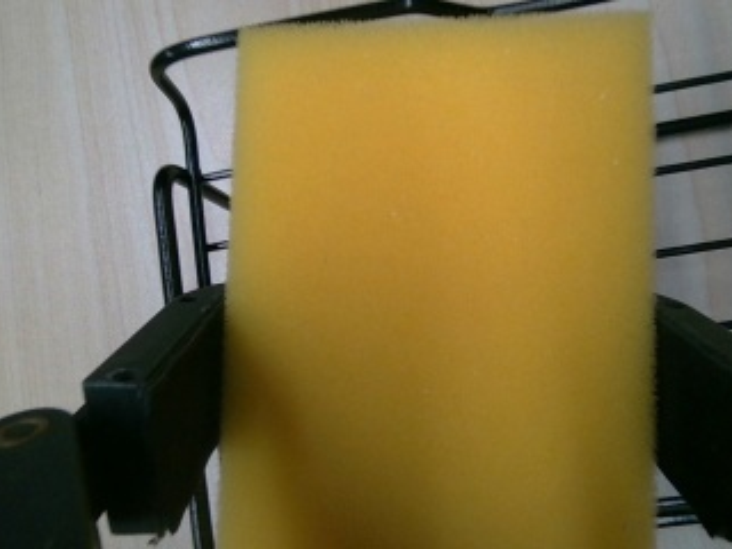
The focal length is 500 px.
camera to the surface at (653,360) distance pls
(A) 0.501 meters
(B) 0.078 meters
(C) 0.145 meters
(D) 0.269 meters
(B) 0.078 meters
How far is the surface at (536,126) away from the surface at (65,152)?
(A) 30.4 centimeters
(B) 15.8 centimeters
(B) 15.8 centimeters
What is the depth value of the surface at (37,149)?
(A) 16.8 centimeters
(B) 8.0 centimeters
(A) 16.8 centimeters
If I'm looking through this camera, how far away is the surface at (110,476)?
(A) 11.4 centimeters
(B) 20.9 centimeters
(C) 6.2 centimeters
(C) 6.2 centimeters
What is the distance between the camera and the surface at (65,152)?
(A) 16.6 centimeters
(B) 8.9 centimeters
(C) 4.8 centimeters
(A) 16.6 centimeters
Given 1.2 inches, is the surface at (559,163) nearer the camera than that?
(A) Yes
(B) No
(B) No
